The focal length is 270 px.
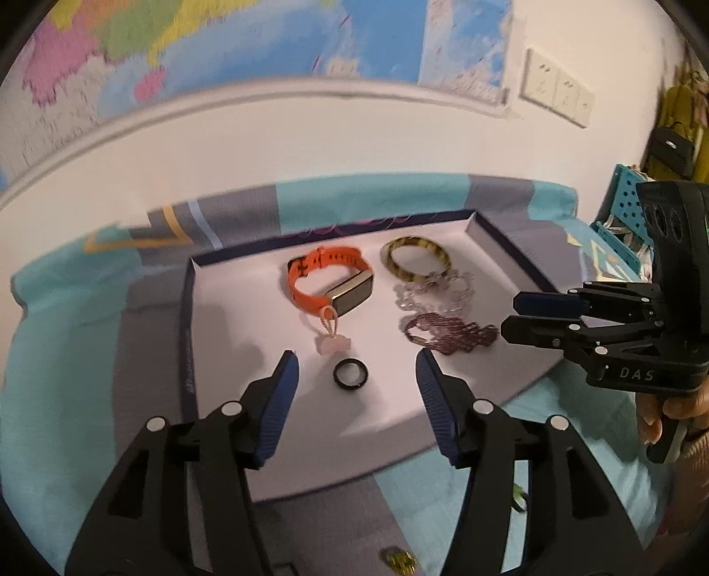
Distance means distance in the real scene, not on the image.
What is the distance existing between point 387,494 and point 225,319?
0.162m

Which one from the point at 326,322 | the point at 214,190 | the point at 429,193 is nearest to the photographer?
the point at 326,322

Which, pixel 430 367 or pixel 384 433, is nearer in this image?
pixel 430 367

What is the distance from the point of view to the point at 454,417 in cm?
7.3

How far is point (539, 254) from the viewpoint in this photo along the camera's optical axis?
289 mm

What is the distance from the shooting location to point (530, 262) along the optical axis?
226 millimetres

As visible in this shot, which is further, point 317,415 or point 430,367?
point 317,415

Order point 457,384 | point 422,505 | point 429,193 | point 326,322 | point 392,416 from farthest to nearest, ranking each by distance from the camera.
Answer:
point 429,193, point 326,322, point 392,416, point 422,505, point 457,384

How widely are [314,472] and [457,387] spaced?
96mm

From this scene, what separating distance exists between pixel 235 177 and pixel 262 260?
101mm

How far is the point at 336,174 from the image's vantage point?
28.2 cm

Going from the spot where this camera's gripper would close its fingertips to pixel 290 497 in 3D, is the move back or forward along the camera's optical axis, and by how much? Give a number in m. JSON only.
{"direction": "back", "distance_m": 0.034}

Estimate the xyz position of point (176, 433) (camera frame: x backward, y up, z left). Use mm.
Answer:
(-63, -47, 57)

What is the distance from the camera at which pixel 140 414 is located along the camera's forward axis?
12.5cm

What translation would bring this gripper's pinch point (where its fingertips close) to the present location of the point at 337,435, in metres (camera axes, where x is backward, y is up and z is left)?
(-0.010, -0.052, 0.010)

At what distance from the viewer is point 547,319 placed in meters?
0.130

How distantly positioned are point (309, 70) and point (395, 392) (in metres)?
0.280

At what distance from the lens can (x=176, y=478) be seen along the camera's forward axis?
49mm

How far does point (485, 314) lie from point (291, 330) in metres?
0.159

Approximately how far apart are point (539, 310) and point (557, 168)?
43.2 centimetres

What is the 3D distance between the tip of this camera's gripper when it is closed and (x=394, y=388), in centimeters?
5.2

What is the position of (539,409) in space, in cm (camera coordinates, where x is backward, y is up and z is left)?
(-15.3, -9.1, -13.6)

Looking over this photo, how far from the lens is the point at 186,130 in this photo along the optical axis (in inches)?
7.43

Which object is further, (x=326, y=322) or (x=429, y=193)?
(x=429, y=193)

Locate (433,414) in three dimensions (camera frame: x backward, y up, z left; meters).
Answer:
(-0.089, -0.047, -0.028)

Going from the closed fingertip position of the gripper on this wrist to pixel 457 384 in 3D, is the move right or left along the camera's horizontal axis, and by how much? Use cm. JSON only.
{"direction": "right", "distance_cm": 3.6}

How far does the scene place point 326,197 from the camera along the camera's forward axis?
0.276 metres
